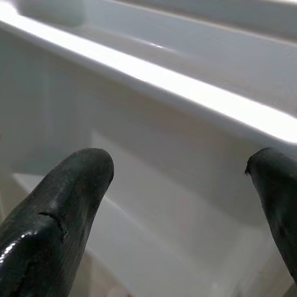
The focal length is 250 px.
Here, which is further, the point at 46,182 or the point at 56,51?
the point at 56,51

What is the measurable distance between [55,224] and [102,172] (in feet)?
0.108

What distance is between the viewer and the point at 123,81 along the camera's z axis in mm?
159

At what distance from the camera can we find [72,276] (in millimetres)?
73

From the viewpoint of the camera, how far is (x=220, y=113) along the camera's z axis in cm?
12.3

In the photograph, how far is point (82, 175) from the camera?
7.9 centimetres

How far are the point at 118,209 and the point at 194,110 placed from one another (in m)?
0.191

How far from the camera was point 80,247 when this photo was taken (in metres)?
0.078

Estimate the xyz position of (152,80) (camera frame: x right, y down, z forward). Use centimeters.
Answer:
(0.2, -4.1, 14.9)

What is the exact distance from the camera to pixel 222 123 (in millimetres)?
124

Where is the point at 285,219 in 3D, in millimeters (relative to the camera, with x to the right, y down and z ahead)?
(41, 22, 74)

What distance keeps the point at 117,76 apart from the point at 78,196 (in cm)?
10.8

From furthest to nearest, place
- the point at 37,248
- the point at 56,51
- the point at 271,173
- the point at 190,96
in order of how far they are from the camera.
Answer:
the point at 56,51, the point at 190,96, the point at 271,173, the point at 37,248

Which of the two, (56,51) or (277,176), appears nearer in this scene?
(277,176)

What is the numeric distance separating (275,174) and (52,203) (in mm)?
67

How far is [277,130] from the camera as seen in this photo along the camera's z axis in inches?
4.35

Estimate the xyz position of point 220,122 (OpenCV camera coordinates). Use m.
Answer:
(0.036, -0.013, 0.126)

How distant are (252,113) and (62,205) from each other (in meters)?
0.096

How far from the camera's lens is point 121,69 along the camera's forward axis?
162 mm

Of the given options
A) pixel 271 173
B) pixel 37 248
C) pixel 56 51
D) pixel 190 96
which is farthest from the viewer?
pixel 56 51

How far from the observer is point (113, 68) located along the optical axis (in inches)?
6.50
